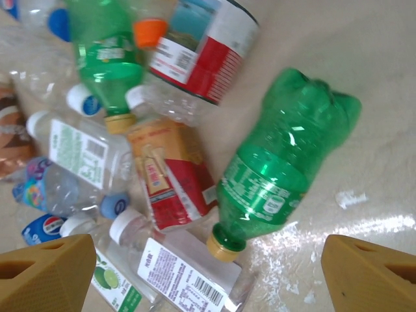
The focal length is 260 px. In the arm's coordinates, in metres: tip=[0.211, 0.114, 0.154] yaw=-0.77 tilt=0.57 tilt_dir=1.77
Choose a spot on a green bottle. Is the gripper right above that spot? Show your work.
Green bottle: pixel (279, 162)
Where the gripper would land: (269, 187)
Error right in the picture ≈ 0.005 m
Error up in the picture ≈ 0.018 m
Picture right, in the arm's axes = (cos(yaw), sin(yaw)) = (cos(-0.77), sin(-0.77)) = (0.718, -0.696)
Picture up, in the arm's axes = (-sin(yaw), cos(yaw)) = (0.696, 0.718)
Move = error right · picture right + error up · picture up = 0.005 · (0.718, -0.696) + 0.018 · (0.696, 0.718) = (0.016, 0.009) m
New position = tip + move = (0.211, 0.114) + (0.016, 0.009) = (0.227, 0.123) m
Length of the move = √(0.016² + 0.009²) = 0.018 m
Lined up (within 0.02 m)? 0.018 < 0.02, so yes
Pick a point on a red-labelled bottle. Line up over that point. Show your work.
Red-labelled bottle: pixel (172, 172)
Where the gripper would land: (269, 187)
Error right in the picture ≈ -0.083 m
Error up in the picture ≈ 0.001 m
Picture right, in the arm's axes = (cos(yaw), sin(yaw)) = (cos(-0.77), sin(-0.77)) = (0.718, -0.696)
Picture up, in the arm's axes = (-sin(yaw), cos(yaw)) = (0.696, 0.718)
Move = error right · picture right + error up · picture up = -0.083 · (0.718, -0.696) + 0.001 · (0.696, 0.718) = (-0.059, 0.058) m
New position = tip + move = (0.211, 0.114) + (-0.059, 0.058) = (0.152, 0.172) m
Length of the move = √((-0.059)² + 0.058²) = 0.083 m
Lined up before moving (within 0.02 m)? 0.083 ≥ 0.02, so no
